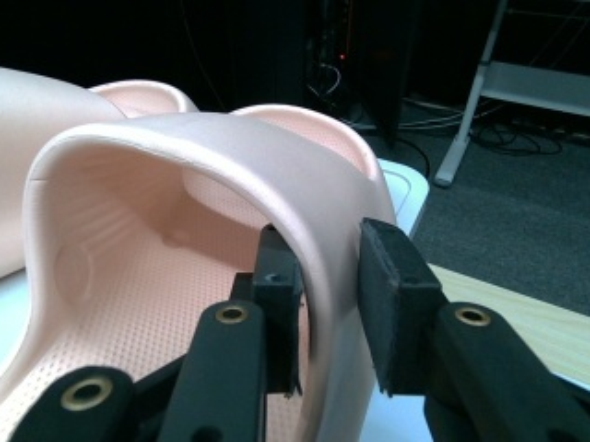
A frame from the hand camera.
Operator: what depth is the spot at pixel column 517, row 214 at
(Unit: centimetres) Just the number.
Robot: 149.4
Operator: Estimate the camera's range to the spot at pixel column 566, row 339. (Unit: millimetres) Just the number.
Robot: 365
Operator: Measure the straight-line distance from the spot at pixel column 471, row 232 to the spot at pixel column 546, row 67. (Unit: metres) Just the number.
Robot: 0.817
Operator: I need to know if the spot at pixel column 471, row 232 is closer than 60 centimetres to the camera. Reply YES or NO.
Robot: NO
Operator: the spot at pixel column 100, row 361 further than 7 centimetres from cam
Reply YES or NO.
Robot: YES
